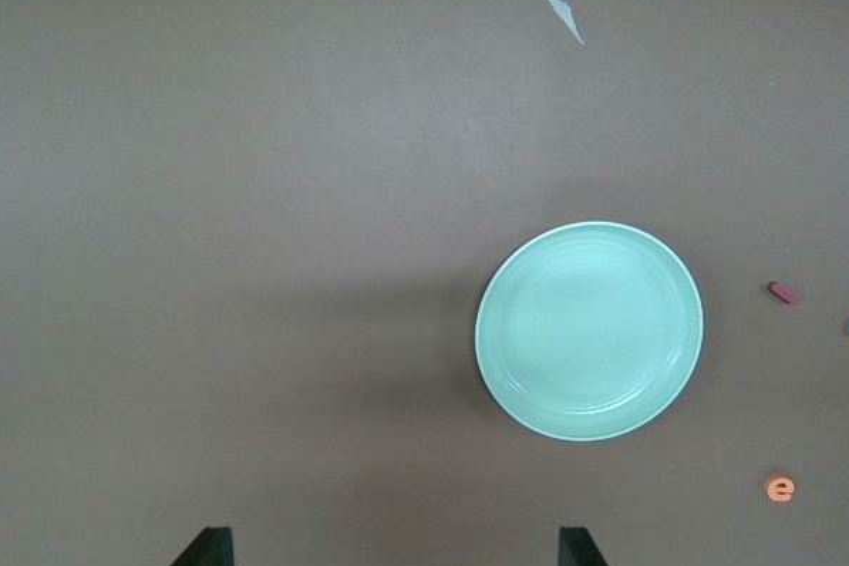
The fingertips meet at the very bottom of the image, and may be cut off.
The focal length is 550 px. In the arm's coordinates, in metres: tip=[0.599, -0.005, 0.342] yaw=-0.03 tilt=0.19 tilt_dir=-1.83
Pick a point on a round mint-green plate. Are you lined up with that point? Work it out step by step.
Round mint-green plate: at (590, 320)
Going straight down, the gripper lands at: (437, 297)
Gap right in the image ≈ 0.138 m
Gap up in the image ≈ -0.022 m
Image right, in the arm's axes = (cos(yaw), sin(yaw)) = (cos(-0.03), sin(-0.03)) = (1.000, -0.030)
Image up, in the arm's axes = (-sin(yaw), cos(yaw)) = (0.030, 1.000)
Move = gap right × image right + gap up × image up = 0.138 × (1.000, -0.030) + (-0.022) × (0.030, 1.000) = (0.137, -0.026) m
Target = tip + move = (0.599, -0.005) + (0.137, -0.026) = (0.736, -0.031) m
Distance to move = √(0.137² + (-0.026)²) = 0.139 m
Lined up (within 0.02 m)? 0.139 ≥ 0.02, so no
